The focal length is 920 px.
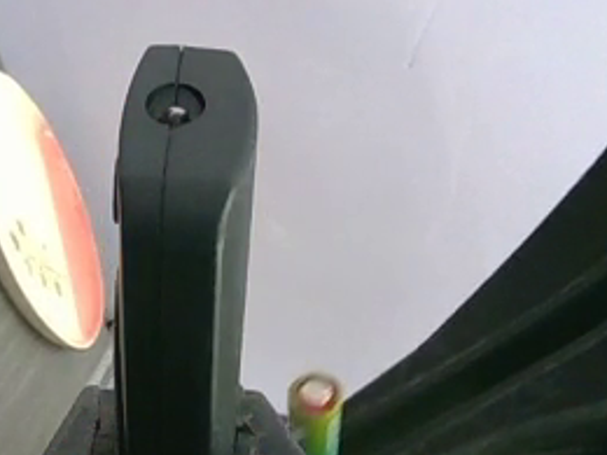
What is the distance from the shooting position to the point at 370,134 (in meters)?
0.782

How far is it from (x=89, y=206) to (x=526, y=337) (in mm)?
630

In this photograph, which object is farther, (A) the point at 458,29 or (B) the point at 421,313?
(B) the point at 421,313

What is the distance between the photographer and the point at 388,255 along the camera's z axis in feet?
2.650

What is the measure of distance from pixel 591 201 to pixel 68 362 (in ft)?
1.675

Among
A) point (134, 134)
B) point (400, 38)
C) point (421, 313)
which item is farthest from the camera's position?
point (421, 313)

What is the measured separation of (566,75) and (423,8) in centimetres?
12.8

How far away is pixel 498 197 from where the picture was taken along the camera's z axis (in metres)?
0.800

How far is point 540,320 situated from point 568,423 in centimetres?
2.2

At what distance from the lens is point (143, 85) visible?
95 millimetres

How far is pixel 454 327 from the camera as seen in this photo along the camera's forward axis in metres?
0.202

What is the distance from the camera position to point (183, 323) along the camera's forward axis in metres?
0.090

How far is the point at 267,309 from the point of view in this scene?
81.4 cm

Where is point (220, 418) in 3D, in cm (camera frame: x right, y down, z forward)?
(-0.9, 2.1, 9.9)

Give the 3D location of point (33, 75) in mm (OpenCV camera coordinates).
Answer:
(-225, -127, 755)

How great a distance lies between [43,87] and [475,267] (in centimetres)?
39.9

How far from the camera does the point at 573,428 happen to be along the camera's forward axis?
7.76 inches

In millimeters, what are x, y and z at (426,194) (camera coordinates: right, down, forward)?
(101, -26, 797)

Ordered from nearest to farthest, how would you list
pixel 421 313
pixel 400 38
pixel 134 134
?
pixel 134 134 → pixel 400 38 → pixel 421 313

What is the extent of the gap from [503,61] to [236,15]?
21.8 centimetres

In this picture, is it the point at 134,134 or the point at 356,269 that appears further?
the point at 356,269

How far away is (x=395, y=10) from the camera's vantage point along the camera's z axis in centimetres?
76.0

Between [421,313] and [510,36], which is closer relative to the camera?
[510,36]
